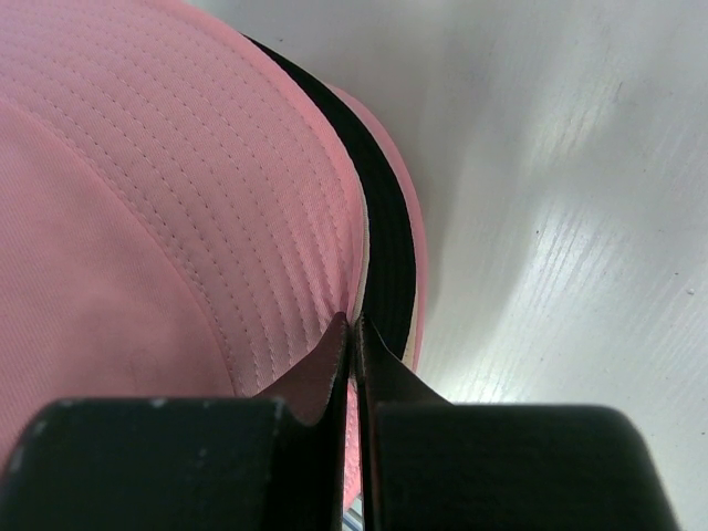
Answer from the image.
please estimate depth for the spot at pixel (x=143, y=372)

Maybe 140 millimetres.

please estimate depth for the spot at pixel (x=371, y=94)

Maybe 241 millimetres.

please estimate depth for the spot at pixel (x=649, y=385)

Maybe 211 millimetres.

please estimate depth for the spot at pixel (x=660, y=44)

Maybe 165 millimetres.

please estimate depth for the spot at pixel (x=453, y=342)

Maybe 264 millimetres.

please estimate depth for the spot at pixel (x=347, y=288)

Maybe 142 millimetres.

